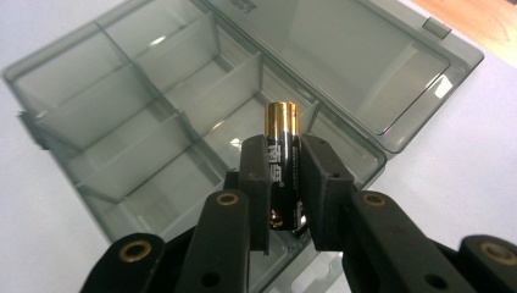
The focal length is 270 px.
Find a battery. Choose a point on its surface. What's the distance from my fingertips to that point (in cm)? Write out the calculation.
Where the fingertips would meet: pixel (279, 161), depth ≈ 11.2 cm
Battery: pixel (282, 117), depth ≈ 10.2 cm
Ahead = object depth - fingertip depth = 10.2 - 11.2 = -1.0 cm
Right of the fingertips ≈ 0.0 cm
Down from the fingertips ≈ -1.7 cm
Straight-line distance = sqrt(ahead^2 + right^2 + down^2) = sqrt((-1.0)^2 + 0.0^2 + (-1.7)^2) = 2.0 cm
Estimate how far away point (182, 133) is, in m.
0.165
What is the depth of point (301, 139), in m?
0.102
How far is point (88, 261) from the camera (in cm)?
15.7
